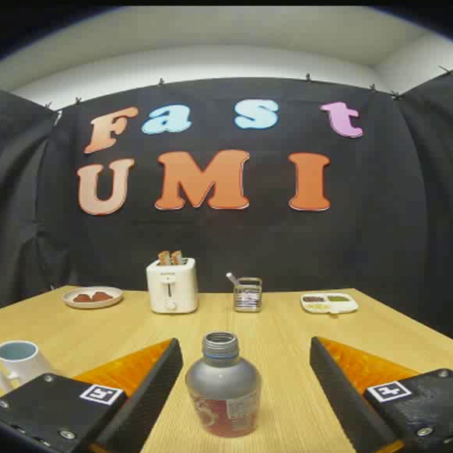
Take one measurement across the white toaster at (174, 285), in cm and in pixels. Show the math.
Physical span ≈ 15.1 cm
Endpoints: (148, 288), (197, 284)
Apparent span = √((197 - 148)² + (288 - 284)²) = 49 px
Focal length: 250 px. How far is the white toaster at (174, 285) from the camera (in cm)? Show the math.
Depth = focal length × physical span / apparent span = 250 × 15.1 / 49 = 77.0 cm
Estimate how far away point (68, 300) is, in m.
0.736
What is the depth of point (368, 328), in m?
0.589
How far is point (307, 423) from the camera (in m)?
0.247
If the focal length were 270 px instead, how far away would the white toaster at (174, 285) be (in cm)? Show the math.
Depth = focal length × physical span / apparent span = 270 × 15.1 / 49 = 83.2 cm
